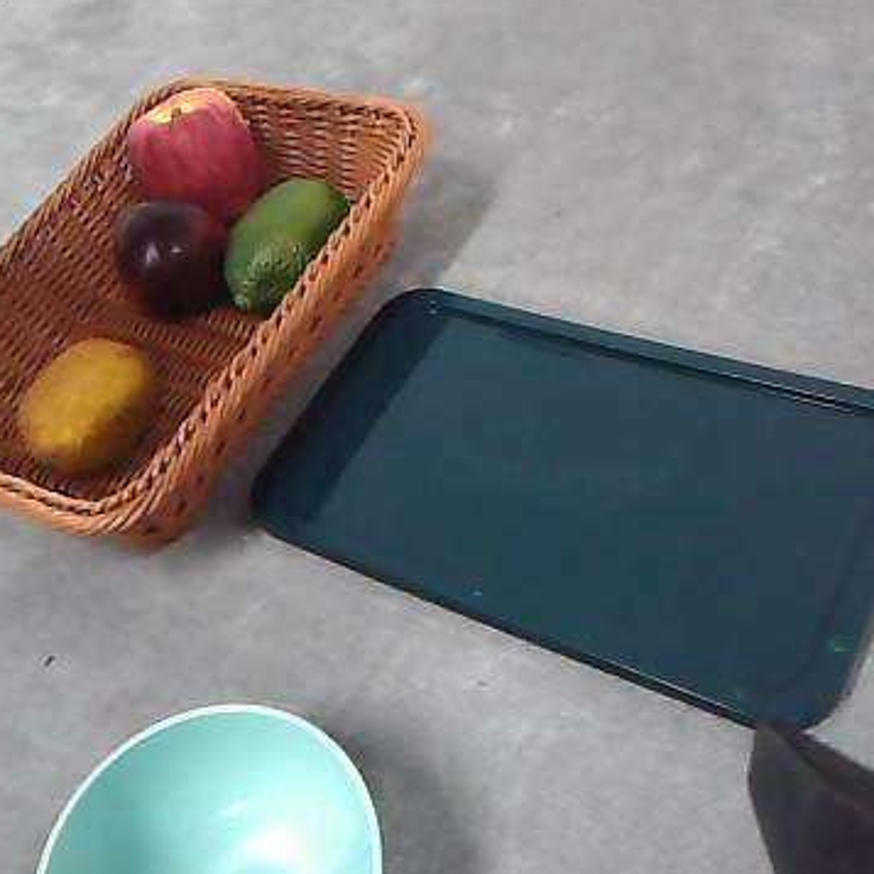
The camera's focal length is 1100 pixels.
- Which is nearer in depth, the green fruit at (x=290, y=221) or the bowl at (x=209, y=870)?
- Going with the bowl.
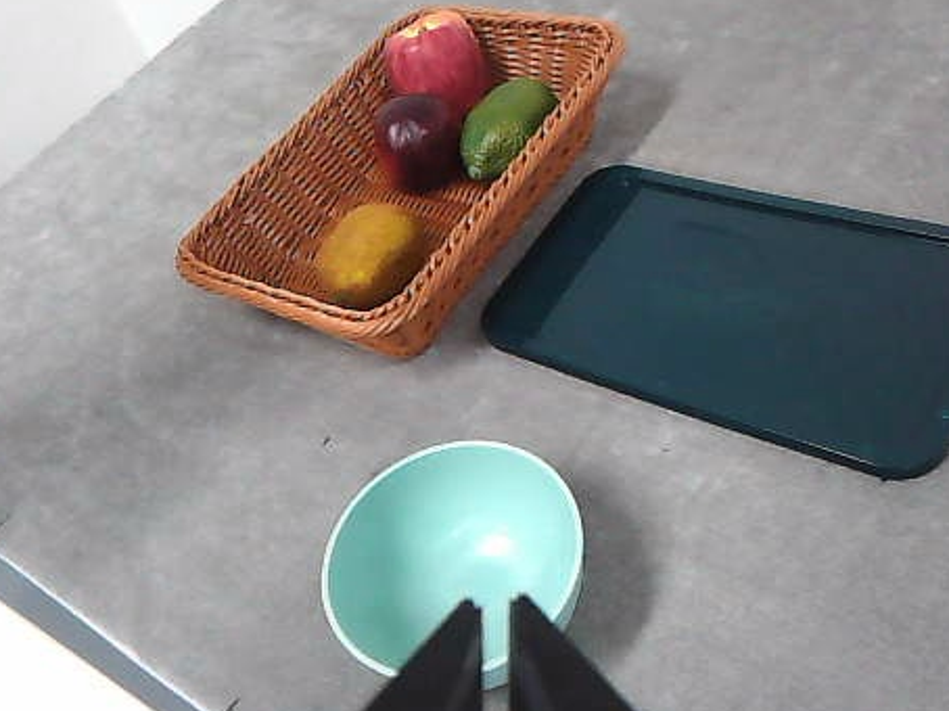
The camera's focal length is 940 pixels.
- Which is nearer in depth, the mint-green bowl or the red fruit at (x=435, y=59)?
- Going with the mint-green bowl.
